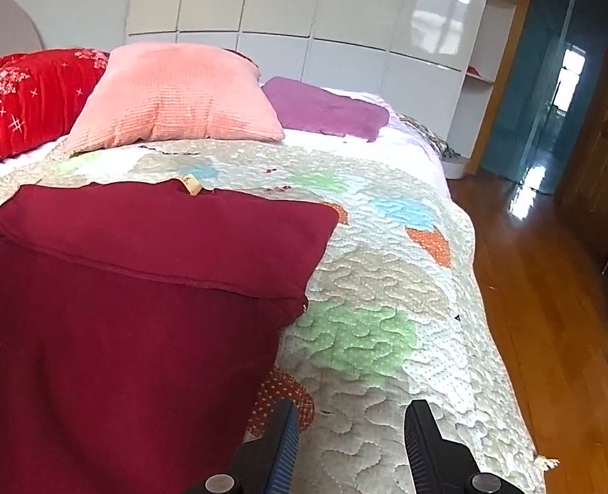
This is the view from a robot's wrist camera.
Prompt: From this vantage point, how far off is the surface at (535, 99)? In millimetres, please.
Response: 2470 mm

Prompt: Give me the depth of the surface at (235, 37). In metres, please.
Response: 1.98 m

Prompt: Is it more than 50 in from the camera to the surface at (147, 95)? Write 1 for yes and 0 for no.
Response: 0

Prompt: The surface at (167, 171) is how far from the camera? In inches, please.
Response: 21 in

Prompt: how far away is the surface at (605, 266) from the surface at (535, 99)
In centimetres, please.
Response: 154 cm

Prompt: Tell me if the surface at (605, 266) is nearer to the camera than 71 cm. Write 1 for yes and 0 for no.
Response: 0

